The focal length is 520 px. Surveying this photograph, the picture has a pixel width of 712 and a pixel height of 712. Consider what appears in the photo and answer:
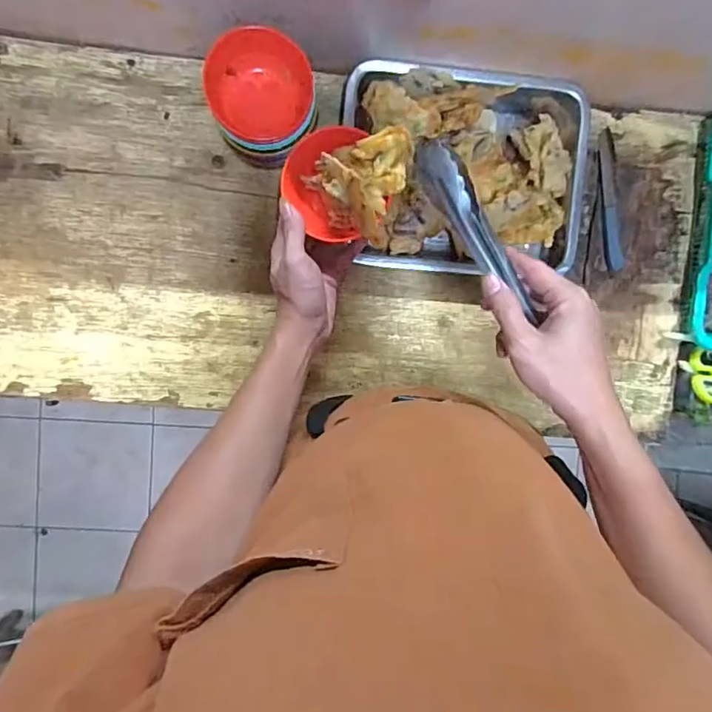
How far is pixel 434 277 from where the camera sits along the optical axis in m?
0.68

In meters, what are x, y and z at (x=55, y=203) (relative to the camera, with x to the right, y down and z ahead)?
(-0.378, -0.191, 0.653)

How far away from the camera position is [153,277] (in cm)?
66.5

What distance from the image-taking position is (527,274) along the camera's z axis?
43.7cm

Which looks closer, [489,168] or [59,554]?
[489,168]

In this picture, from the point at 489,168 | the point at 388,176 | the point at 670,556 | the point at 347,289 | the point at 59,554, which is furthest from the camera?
the point at 59,554

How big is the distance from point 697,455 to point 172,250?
32.28 inches

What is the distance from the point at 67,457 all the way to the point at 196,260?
1.02 m

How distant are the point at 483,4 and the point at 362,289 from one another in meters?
0.33

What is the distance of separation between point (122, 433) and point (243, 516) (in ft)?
3.74

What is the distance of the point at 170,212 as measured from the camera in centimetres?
66.5

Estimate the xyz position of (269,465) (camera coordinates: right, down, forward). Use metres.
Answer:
(-0.075, 0.096, 0.453)

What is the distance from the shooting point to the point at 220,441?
1.452ft

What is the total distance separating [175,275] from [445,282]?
1.149 ft

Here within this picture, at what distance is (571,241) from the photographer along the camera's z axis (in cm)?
64.9

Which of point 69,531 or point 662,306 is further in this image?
point 69,531

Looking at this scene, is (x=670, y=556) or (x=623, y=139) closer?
(x=670, y=556)

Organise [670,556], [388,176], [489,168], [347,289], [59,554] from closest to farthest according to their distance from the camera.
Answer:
1. [670,556]
2. [388,176]
3. [489,168]
4. [347,289]
5. [59,554]

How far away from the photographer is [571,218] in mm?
652

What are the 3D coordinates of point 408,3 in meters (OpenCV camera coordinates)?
(0.052, -0.348, 0.513)

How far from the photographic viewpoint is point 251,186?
66.3 cm

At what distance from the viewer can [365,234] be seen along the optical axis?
502 mm

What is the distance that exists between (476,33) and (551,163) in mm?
163
